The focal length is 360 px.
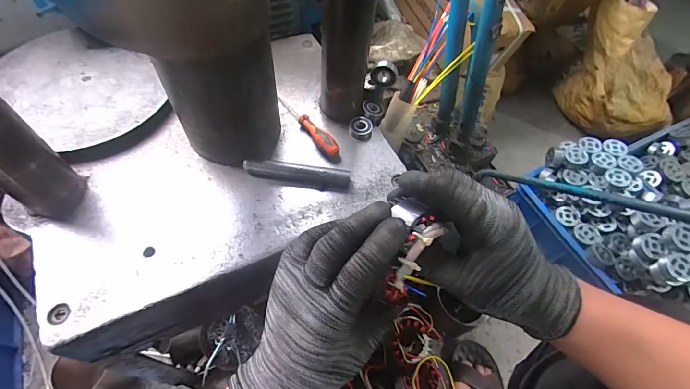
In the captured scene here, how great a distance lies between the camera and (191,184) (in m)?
0.477

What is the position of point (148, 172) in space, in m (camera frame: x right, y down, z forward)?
(-0.266, -0.029, 0.481)

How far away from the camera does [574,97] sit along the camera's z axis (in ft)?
3.788

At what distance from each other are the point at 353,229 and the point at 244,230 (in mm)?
232

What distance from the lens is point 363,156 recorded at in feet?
1.684

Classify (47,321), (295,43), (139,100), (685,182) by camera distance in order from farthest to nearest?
(685,182) → (295,43) → (139,100) → (47,321)

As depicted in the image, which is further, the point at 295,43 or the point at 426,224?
the point at 295,43

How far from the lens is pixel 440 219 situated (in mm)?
275

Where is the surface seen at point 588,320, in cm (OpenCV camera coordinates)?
(18.6, 9.6, 27.0)

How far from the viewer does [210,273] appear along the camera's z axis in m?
0.410

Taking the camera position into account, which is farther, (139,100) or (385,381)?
(385,381)

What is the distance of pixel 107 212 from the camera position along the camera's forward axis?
448 mm

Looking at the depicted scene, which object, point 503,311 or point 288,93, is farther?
point 288,93

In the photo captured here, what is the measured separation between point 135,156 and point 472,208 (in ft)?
1.483

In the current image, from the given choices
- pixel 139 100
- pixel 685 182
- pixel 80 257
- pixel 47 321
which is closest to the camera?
pixel 47 321

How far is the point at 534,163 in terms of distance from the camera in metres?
1.121

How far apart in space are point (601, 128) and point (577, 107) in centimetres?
10.2

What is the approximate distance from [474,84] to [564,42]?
936 millimetres

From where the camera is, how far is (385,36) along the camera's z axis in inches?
32.04

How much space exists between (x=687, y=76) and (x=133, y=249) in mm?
1635

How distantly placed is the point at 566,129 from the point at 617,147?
0.381m

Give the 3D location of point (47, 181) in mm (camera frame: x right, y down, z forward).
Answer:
(-345, -14, 414)

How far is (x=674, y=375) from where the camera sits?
254mm
